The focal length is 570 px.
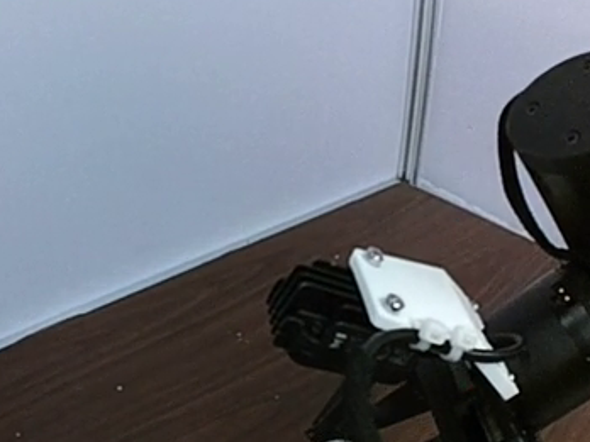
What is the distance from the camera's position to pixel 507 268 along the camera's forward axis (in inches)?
29.03

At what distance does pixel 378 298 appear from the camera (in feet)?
0.598

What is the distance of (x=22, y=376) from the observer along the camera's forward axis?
0.523 metres

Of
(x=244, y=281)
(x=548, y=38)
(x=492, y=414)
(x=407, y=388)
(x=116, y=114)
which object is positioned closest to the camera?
(x=492, y=414)

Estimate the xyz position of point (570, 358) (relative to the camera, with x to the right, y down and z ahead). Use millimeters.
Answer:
(107, 51, 199)

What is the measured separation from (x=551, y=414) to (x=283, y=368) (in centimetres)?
38.0

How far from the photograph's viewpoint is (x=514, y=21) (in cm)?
78.2

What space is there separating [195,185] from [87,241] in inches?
6.14

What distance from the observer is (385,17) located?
0.841m

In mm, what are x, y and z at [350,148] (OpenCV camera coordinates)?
(87, -115, 891)

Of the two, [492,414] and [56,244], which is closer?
[492,414]

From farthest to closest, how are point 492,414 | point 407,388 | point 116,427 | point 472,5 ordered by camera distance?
point 472,5 > point 116,427 > point 407,388 > point 492,414

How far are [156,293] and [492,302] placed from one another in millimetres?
409

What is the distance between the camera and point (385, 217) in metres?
0.854

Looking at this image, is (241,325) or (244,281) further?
(244,281)

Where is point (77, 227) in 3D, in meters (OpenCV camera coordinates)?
(-0.245, 0.006, 0.610)

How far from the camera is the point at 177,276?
2.280 ft

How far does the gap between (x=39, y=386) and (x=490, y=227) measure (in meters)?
0.660

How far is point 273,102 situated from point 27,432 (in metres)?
0.503

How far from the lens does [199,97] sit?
0.665m

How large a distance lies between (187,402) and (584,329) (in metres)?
0.401

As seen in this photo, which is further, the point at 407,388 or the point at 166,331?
the point at 166,331

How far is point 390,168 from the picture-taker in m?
0.984
